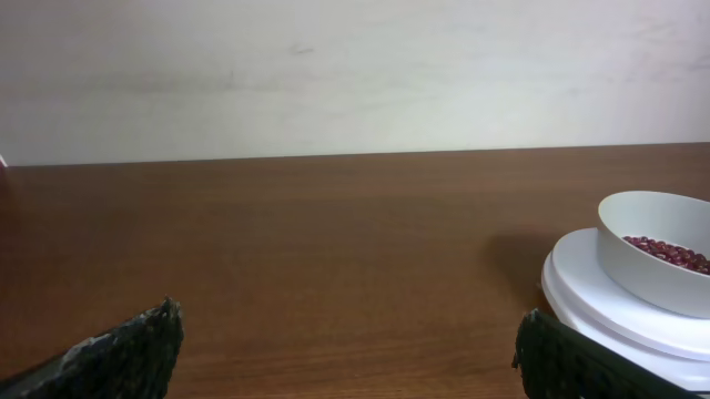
Prompt: Are your fingers closer to the scale at column 659, row 337 or the bowl at column 663, row 216?
Response: scale

